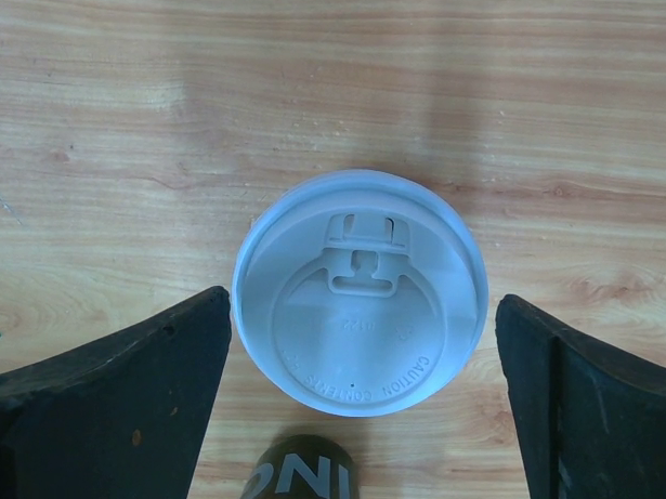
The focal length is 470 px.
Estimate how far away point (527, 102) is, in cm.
23.4
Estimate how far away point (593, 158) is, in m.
0.242
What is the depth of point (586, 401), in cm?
8.3
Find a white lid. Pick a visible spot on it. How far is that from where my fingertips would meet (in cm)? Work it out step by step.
Where the fingertips would meet: at (362, 299), depth ≈ 14.9 cm
White lid: at (361, 278), depth ≈ 15.2 cm
Forward = object depth - fingertip depth = 15.2 - 14.9 = 0.3 cm
Right of the fingertips ≈ -0.1 cm
Down from the fingertips ≈ -0.6 cm
Straight-line distance = sqrt(forward^2 + right^2 + down^2) = sqrt(0.3^2 + (-0.1)^2 + (-0.6)^2) = 0.7 cm
